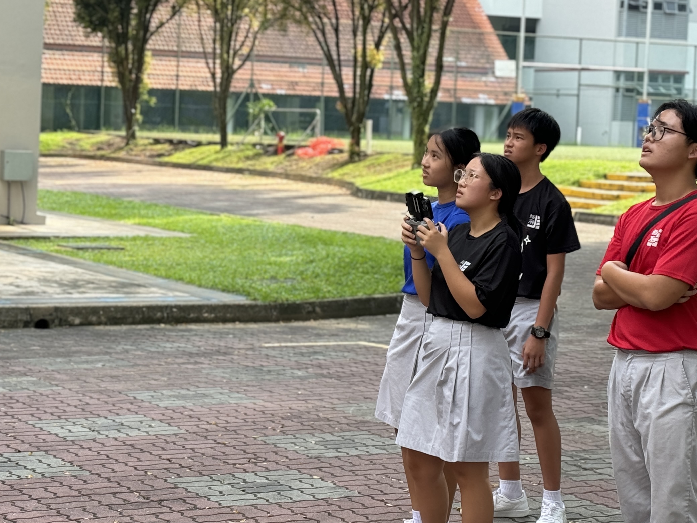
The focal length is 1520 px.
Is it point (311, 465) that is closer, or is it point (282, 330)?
point (311, 465)

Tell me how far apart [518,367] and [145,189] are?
89.5 ft

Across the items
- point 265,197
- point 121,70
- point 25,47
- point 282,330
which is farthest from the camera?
point 121,70

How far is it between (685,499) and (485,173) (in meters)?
1.33

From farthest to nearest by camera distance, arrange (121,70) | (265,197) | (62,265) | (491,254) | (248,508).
1. (121,70)
2. (265,197)
3. (62,265)
4. (248,508)
5. (491,254)

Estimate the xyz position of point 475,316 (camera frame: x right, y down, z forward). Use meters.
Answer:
(0.45, 0.19, 5.43)

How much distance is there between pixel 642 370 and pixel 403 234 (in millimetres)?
972

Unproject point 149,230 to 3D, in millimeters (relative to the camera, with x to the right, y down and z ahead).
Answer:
(-2797, -437, 21343)

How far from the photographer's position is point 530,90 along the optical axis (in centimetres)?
5800

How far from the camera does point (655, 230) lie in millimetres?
4987

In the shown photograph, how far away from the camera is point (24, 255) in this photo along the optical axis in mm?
17116

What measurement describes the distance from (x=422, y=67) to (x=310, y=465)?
97.9 feet

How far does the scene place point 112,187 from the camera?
33.5m

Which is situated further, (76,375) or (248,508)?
(76,375)

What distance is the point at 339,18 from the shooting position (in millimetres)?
51506

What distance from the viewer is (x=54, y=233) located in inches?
785

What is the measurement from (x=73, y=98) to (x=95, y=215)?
112ft

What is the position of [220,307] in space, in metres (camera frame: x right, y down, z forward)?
(-1.12, 0.41, 13.39)

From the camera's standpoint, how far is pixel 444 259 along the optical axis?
17.5ft

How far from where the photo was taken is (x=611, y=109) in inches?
2180

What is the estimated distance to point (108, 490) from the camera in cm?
698

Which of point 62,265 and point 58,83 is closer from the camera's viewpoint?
point 62,265

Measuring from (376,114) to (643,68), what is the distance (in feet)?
32.5
